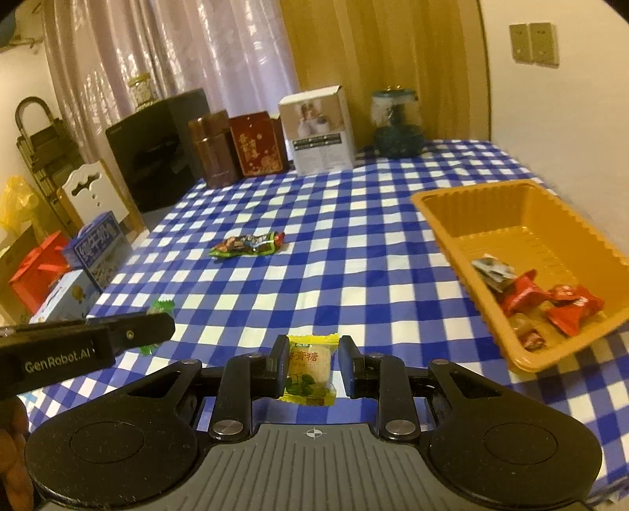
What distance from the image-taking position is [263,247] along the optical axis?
426mm

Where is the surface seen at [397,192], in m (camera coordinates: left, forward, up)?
(-0.151, 0.495, 0.141)

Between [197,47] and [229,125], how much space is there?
1.107m

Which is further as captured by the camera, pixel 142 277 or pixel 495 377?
pixel 142 277

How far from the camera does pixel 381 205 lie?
0.473m

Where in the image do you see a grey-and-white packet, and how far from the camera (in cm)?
[493, 271], 23.2 cm

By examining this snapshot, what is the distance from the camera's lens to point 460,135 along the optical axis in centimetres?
65.8

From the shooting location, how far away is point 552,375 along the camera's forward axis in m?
0.185

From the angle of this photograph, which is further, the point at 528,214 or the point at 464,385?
the point at 528,214

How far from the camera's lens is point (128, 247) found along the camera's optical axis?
3.038ft

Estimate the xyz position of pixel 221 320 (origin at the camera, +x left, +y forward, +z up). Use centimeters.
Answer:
(10.8, 33.9, -5.8)

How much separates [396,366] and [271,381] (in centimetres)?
4.0

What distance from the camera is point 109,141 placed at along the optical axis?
2.602 feet

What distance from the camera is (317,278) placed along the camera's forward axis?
0.362 m

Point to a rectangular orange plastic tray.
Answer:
[440, 219]

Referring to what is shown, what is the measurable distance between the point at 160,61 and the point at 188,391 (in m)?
1.828

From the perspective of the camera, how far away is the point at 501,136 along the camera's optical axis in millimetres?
576

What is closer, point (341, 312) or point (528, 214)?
point (341, 312)

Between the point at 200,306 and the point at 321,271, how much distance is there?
0.165 m

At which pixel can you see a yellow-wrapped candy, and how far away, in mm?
(312, 367), 129 mm
